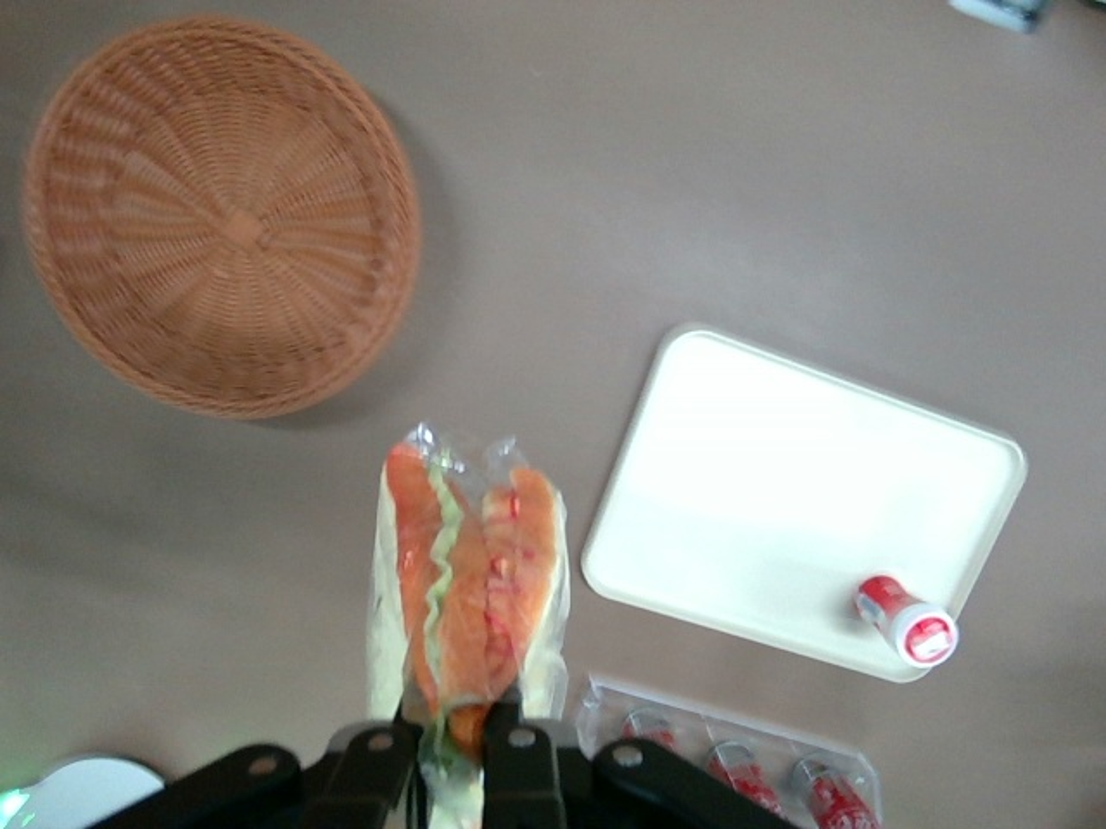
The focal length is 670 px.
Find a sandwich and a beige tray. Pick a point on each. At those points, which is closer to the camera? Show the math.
Sandwich: at (469, 579), depth ≈ 15.6 cm
Beige tray: at (804, 493), depth ≈ 63.2 cm
Depths: 15.6 < 63.2
Closer: sandwich
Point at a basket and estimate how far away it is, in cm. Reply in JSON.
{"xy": [222, 216], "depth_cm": 53.9}
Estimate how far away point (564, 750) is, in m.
0.118
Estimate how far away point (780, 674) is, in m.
0.670
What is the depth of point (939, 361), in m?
0.619
